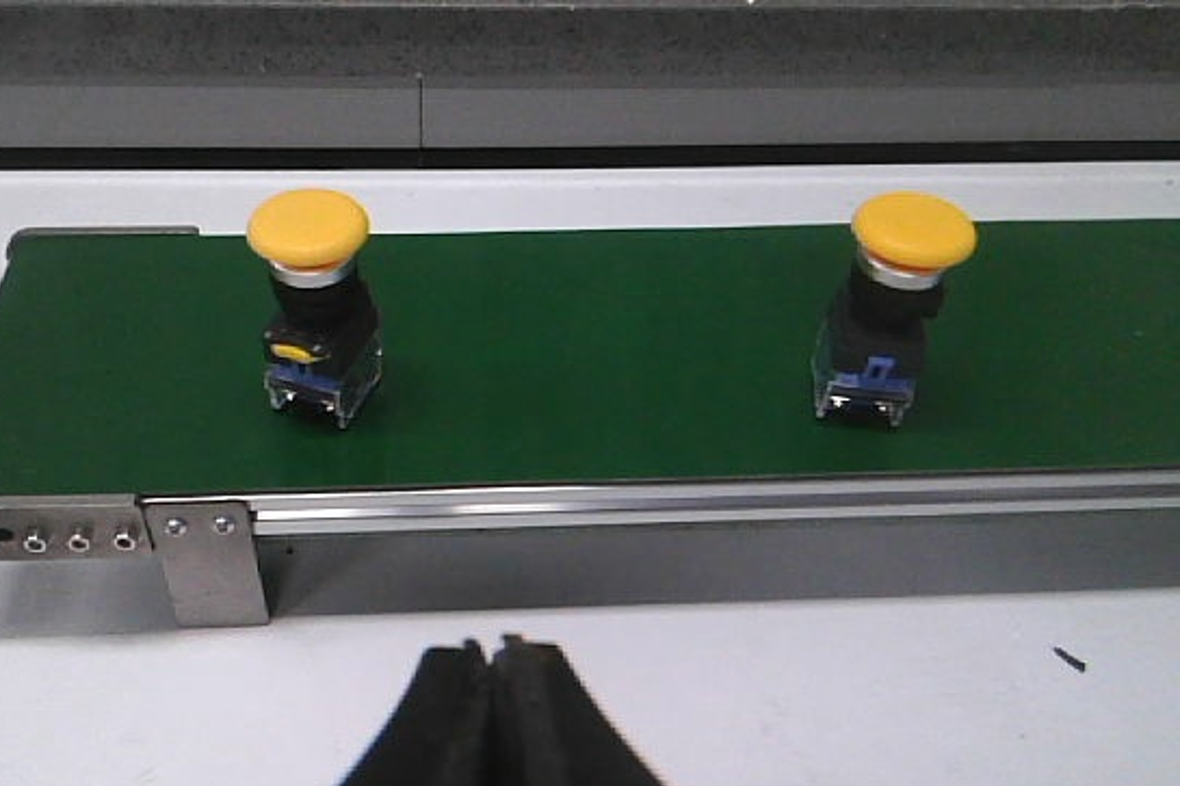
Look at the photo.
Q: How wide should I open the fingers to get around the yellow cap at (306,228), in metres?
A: 0.038
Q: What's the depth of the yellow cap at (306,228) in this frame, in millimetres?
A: 335
